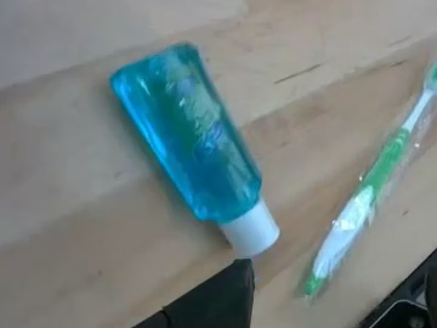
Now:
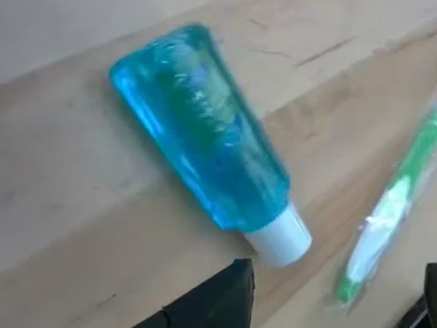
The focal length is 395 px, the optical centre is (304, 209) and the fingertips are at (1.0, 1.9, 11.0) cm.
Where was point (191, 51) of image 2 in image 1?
[180, 65]
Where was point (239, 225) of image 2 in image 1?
[215, 217]
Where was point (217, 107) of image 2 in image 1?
[200, 113]
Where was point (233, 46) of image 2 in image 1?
[219, 64]
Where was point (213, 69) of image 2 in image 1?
[199, 82]
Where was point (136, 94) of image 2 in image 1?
[132, 98]
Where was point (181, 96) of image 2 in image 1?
[170, 102]
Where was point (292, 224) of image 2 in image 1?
[263, 219]
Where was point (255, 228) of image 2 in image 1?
[228, 221]
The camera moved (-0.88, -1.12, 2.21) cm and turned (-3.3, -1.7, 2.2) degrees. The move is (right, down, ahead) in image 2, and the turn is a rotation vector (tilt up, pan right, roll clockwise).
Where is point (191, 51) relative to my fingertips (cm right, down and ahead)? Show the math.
Match in image 1: (180, 65)
Lens distortion: small
With the camera's turn undone = (180, 65) rotated by (3.3, 1.7, -2.2) degrees = (184, 45)
Parallax in x = 184 - 191 = -7 px, too small to triangulate
Depth by eye ~ 12.3 cm
Right of the camera = (x - centre x) * depth / focal length = (191 - 304) * 12.3 / 395 = -3.5 cm
Down from the camera = (y - centre y) * depth / focal length = (51 - 209) * 12.3 / 395 = -4.9 cm
From the fingertips = (right, down, depth) - fingertips = (-3.5, -4.9, 12.3) - (1.0, 1.9, 11.0) = (-4.5, -6.8, 1.3) cm
Between the fingers? no
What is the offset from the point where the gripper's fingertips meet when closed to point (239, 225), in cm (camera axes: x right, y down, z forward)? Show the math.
Match in image 1: (215, 217)
Lens distortion: small
With the camera's turn undone = (215, 217) rotated by (3.3, 1.7, -2.2) degrees = (227, 197)
Parallax in y = 197 - 225 = -28 px
Pixels from centre = 197 - 209 = -12 px
Depth = (focal length * move down - pixels from centre * move ahead) / parallax = (395 * (-1.12) - (-12) * 2.21) / (-28) = (-442.4 - (-26.52)) / (-28) = -415.88 / (-28) = 14.9 cm
Right of the camera = (x - centre x) * depth / focal length = (239 - 304) * 14.9 / 395 = -2.5 cm
Down from the camera = (y - centre y) * depth / focal length = (225 - 209) * 14.9 / 395 = 0.6 cm
From the fingertips = (right, down, depth) - fingertips = (-2.5, 0.6, 14.9) - (1.0, 1.9, 11.0) = (-3.5, -1.3, 3.9) cm
Between the fingers? no
